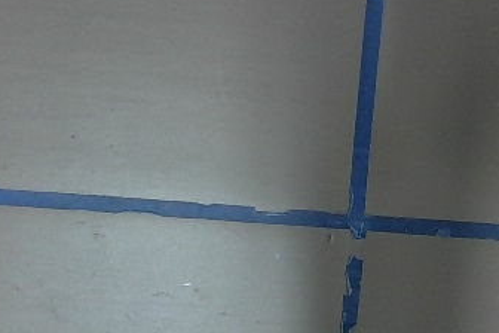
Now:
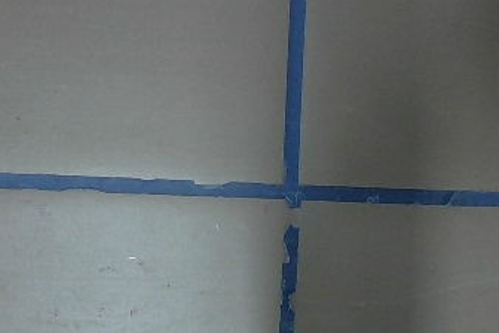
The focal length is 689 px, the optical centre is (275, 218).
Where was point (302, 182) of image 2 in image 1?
[368, 212]
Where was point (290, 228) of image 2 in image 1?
[353, 259]
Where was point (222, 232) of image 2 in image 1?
[281, 261]
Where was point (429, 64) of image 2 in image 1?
out of view
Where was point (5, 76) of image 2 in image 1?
[60, 92]
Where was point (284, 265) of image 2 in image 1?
[345, 297]
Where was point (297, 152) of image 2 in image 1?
[365, 180]
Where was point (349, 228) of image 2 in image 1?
[416, 261]
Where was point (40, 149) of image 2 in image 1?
[95, 169]
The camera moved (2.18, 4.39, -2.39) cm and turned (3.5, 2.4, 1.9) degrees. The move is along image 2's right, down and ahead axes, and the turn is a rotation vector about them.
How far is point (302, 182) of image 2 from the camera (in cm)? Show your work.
Match in image 1: (368, 212)
Lens distortion: small
With the camera's turn undone = (368, 212) rotated by (-3.5, -2.4, -1.9) degrees = (339, 251)
Shift in y = 251 - 182 = 69 px
Pixels from centre = 251 - 218 = 33 px
Depth = (focal length · move down - pixels from centre · move ahead) / shift = (689 · 4.39 - 33 · (-2.39)) / 69 = (3024.71 - (-78.87)) / 69 = 3103.58 / 69 = 45.0 cm
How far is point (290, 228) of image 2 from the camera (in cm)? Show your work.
Match in image 1: (353, 259)
Lens distortion: small
With the camera's turn undone = (353, 259) rotated by (-3.5, -2.4, -1.9) degrees = (326, 299)
Shift in y = 299 - 228 = 71 px
Pixels from centre = 299 - 218 = 81 px
Depth = (focal length · move down - pixels from centre · move ahead) / shift = (689 · 4.39 - 81 · (-2.39)) / 71 = (3024.71 - (-193.59)) / 71 = 3218.3 / 71 = 45.3 cm
